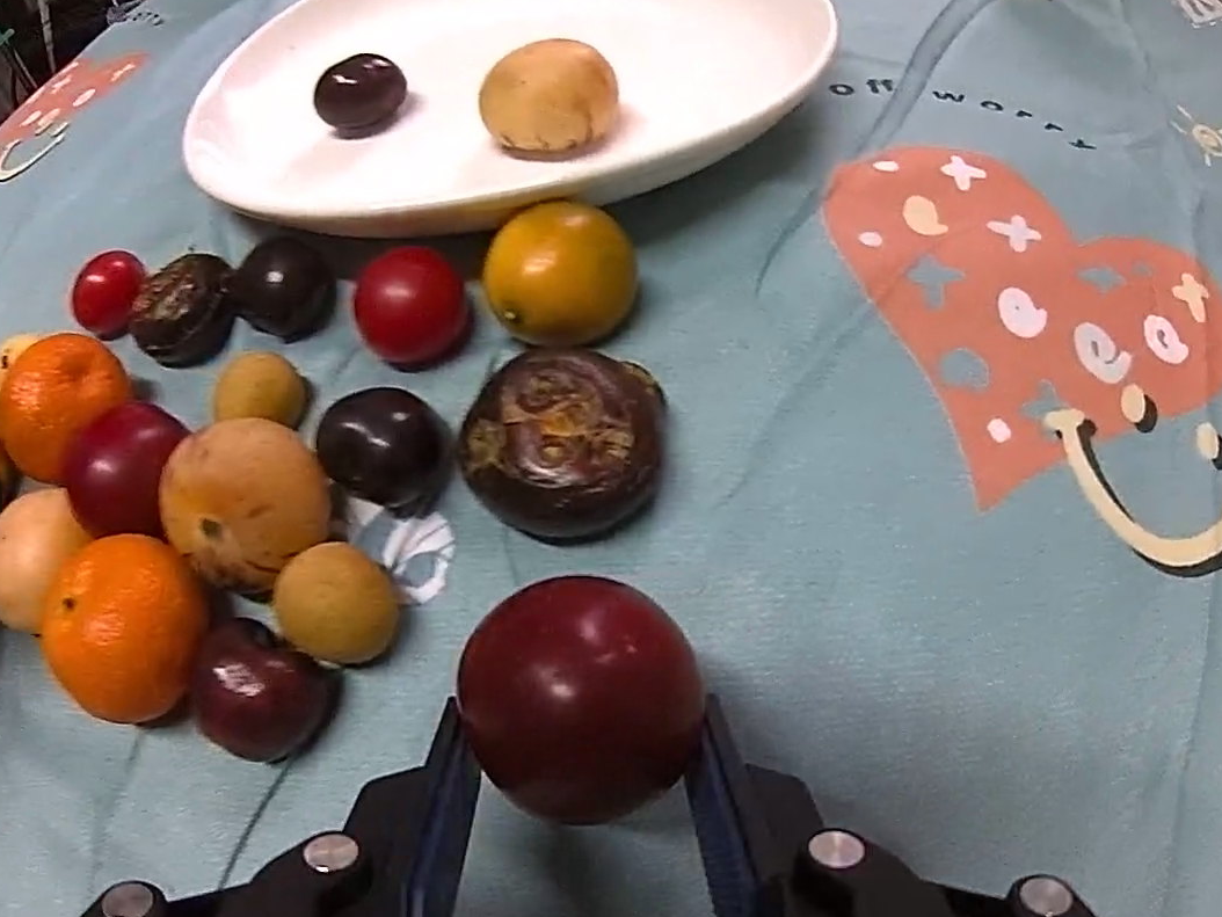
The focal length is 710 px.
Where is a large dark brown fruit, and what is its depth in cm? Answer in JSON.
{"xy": [564, 441], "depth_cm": 14.8}
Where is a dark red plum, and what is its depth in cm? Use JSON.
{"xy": [581, 696], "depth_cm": 9.7}
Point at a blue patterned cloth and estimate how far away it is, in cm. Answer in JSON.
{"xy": [1002, 591], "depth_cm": 14.5}
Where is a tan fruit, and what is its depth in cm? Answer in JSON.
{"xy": [547, 95], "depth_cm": 18.6}
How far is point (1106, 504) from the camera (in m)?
0.15
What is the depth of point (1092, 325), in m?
0.17
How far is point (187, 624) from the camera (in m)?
0.14
